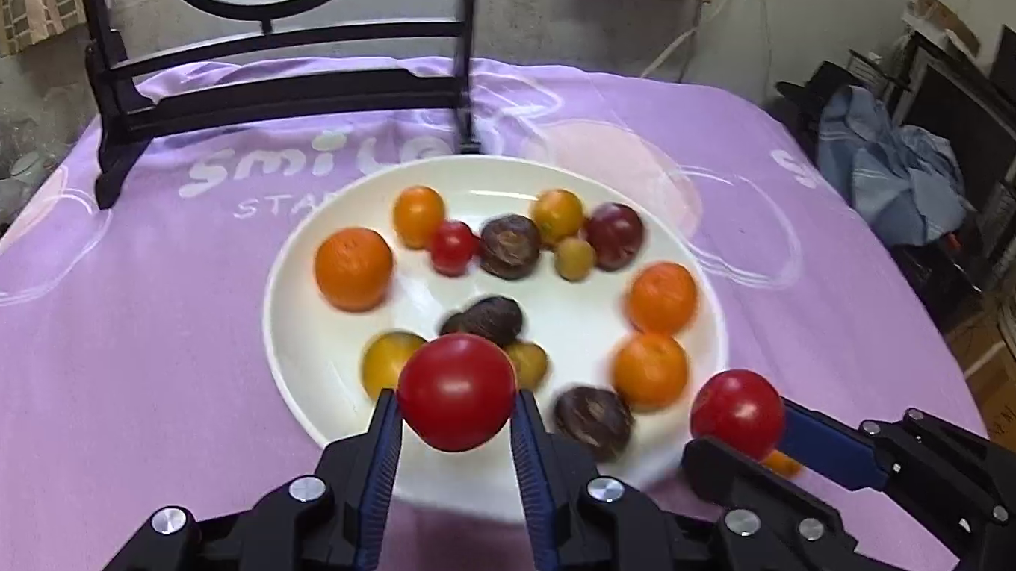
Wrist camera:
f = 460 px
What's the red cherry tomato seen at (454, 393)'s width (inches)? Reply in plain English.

Close to 1.2 in.

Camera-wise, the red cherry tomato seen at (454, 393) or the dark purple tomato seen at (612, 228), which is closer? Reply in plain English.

The red cherry tomato.

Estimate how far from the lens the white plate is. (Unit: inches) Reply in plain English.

About 9.3 in.

